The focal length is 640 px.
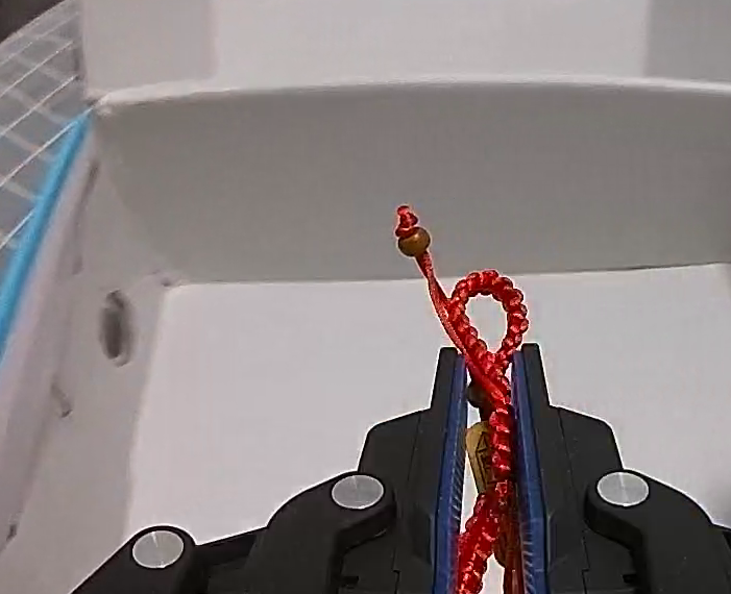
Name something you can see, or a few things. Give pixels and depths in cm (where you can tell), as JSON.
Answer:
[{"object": "red braided cord bracelet", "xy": [488, 327]}, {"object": "open white cardboard box", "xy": [449, 171], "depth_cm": 27.8}]

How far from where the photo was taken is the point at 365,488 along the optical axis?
0.274ft

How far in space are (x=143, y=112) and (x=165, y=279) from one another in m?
0.107

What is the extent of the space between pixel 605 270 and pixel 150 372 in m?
0.244

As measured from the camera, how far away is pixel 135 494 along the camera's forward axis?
0.273 metres

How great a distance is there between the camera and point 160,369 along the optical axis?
31.3 centimetres

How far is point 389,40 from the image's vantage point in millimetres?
448

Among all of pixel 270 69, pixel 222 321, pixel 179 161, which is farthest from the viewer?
pixel 270 69

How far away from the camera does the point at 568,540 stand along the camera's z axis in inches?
2.94

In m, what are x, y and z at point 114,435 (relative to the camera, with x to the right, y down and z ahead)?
(-0.114, 0.063, 0.268)

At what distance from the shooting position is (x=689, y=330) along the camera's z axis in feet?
0.989

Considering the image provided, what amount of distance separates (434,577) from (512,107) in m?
0.217

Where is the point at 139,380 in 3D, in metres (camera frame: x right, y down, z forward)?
(-0.111, 0.042, 0.300)

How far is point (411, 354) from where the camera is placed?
309 mm

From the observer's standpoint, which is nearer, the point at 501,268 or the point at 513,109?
the point at 513,109

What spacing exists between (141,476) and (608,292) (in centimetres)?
25.1

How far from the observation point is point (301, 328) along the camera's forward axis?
0.322 metres

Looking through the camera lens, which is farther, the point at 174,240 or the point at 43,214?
the point at 174,240
